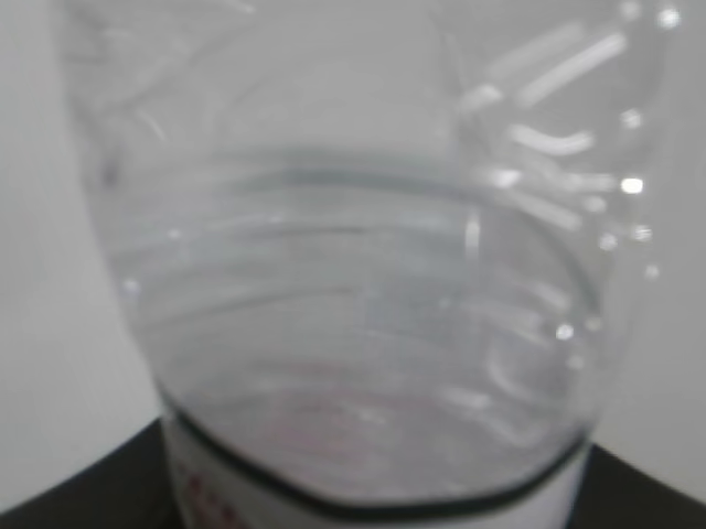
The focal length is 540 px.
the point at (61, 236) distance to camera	31 centimetres
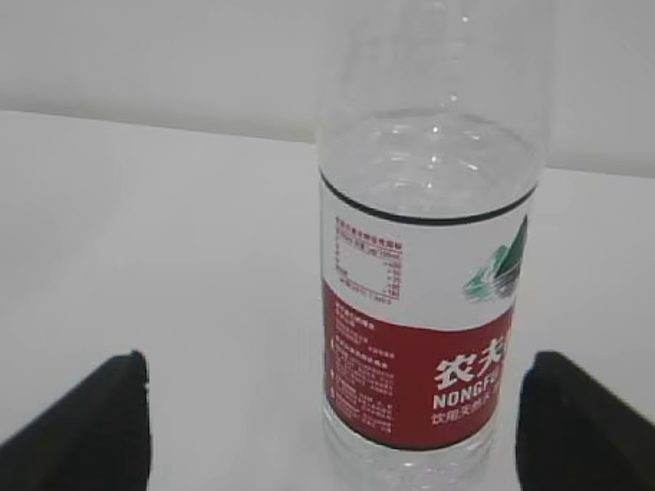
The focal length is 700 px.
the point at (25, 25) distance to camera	48 centimetres
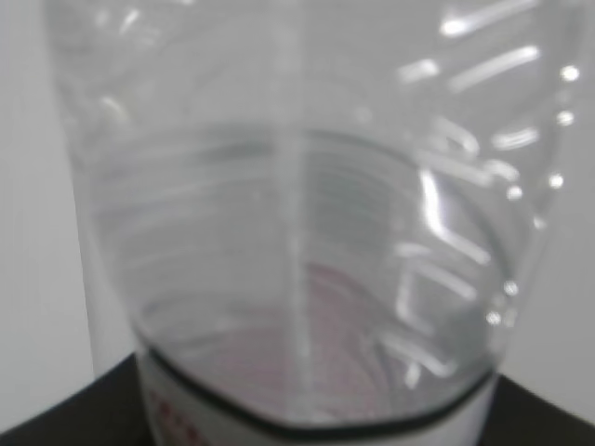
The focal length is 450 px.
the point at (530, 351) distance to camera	38 centimetres
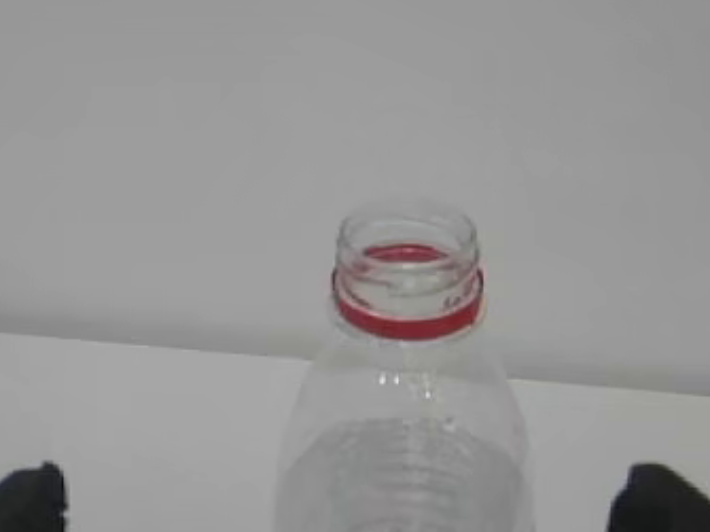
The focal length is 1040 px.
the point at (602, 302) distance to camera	50 centimetres
